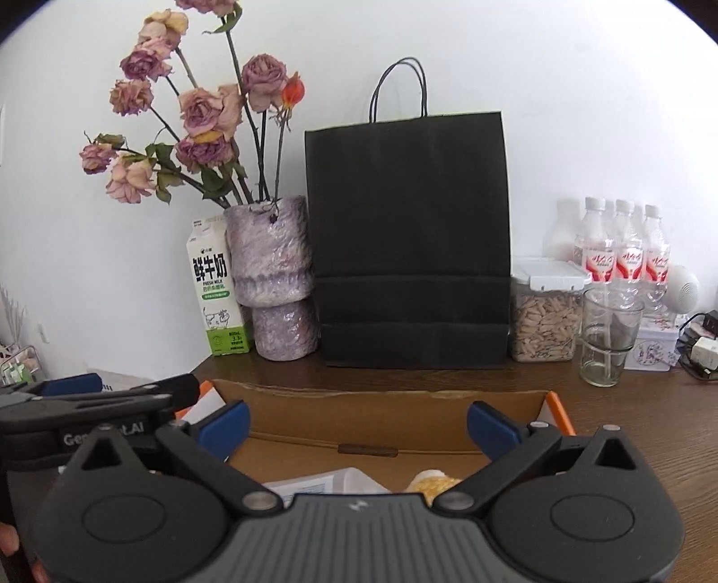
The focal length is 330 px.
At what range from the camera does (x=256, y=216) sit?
1.354 ft

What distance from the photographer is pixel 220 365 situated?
20.21 inches

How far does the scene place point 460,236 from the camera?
14.75 inches

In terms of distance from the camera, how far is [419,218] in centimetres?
38.5

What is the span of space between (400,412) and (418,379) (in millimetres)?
153

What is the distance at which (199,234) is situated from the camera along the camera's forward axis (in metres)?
0.485

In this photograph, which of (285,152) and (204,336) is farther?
(204,336)

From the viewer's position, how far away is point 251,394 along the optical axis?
31.4 cm

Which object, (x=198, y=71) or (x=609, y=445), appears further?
(x=198, y=71)

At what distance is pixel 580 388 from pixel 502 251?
0.197 meters

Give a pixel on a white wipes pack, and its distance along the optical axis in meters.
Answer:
(323, 482), 0.168 meters

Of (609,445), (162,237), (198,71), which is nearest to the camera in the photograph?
(609,445)

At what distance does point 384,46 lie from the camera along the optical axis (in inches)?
15.08

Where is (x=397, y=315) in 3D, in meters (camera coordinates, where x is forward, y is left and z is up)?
(0.433, -0.049, 0.011)

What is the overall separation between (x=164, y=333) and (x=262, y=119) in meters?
0.571

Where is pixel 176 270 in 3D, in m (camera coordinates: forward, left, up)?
(0.629, 0.390, 0.113)

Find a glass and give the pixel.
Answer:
(608,337)

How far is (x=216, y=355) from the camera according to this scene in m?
0.547

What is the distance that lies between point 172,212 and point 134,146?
0.209 meters
